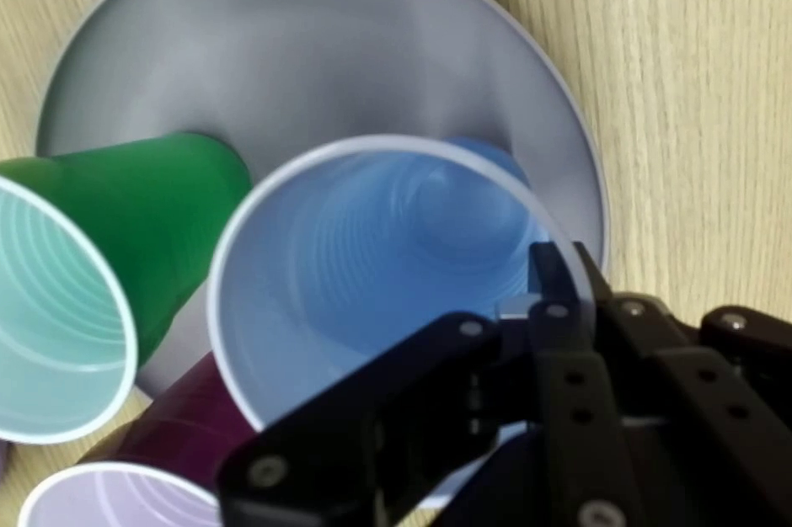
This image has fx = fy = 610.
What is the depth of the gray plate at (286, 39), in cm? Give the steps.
Actual span ≈ 21.0 cm
Edges: (84, 23), (578, 113)
Apparent span = √((578 - 84)² + (113 - 23)²) = 502 px
Distance = focal length · actual span / apparent span = 610 · 21.0 / 502 = 25.5 cm
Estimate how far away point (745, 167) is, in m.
0.264
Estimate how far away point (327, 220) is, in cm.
20.2
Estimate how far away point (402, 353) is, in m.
0.112
